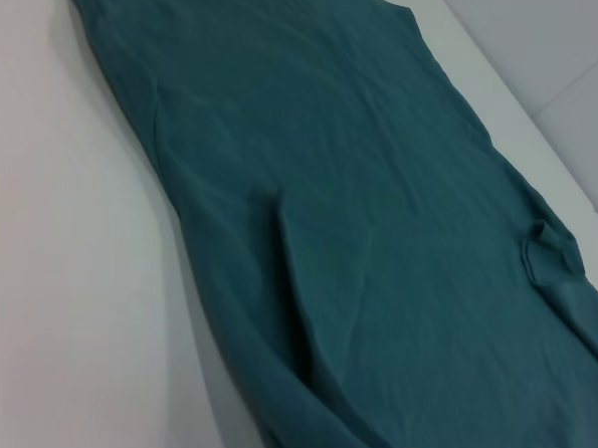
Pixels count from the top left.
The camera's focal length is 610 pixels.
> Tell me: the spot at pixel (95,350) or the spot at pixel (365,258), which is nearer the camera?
The spot at pixel (95,350).
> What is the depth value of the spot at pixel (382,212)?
411 mm.
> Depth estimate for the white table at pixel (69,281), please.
215 mm.
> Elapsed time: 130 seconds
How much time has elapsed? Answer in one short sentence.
The elapsed time is 130 seconds.
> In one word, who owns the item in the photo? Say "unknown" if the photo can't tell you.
Unknown
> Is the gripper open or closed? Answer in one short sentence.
I can't tell, because no gripper is visible in the photo.
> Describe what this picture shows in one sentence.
A dark teal piece of fabric with a few folds lies on a white surface.
